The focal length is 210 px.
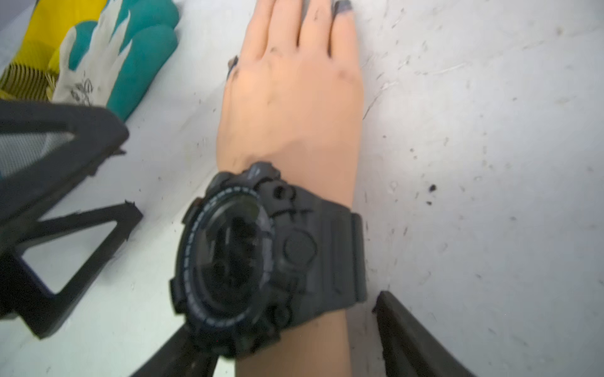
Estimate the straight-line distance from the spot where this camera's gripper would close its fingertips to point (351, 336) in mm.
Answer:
30

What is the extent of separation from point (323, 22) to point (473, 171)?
0.101 meters

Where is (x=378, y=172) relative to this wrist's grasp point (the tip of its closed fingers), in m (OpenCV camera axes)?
(0.041, -0.056, 0.015)

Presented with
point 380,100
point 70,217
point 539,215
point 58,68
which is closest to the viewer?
point 539,215

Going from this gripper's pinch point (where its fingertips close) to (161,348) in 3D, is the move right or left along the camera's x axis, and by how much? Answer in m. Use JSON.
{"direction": "left", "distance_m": 0.040}

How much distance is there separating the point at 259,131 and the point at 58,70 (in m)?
0.295

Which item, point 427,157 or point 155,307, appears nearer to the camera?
point 427,157

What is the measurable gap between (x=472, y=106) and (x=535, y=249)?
0.204 feet

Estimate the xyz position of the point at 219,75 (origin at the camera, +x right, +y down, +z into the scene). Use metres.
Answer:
(-0.061, -0.078, 0.164)

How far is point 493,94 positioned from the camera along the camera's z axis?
99 mm

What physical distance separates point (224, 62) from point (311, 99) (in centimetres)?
10.8

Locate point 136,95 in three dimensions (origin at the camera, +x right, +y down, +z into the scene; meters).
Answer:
(-0.142, -0.073, 0.186)

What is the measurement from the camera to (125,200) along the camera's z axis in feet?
0.520

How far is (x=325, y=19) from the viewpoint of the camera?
0.373ft

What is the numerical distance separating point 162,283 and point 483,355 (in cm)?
17.7

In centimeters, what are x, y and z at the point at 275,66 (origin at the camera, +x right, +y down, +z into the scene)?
(-1.1, -5.2, 10.0)

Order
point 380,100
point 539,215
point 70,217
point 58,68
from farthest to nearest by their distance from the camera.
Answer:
point 58,68, point 70,217, point 380,100, point 539,215

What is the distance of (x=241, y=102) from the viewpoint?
3.99 inches

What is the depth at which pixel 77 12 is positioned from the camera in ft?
0.780

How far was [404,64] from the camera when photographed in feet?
0.381

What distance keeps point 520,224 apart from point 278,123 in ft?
0.354

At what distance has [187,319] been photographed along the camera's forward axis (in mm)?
61

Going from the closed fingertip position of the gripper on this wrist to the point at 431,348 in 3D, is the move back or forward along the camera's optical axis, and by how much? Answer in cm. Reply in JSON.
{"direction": "back", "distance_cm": 3.6}

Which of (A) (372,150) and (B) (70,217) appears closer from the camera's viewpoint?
(A) (372,150)

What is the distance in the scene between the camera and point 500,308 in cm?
8.4

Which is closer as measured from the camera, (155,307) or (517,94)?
(517,94)

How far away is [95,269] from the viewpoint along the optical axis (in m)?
0.137
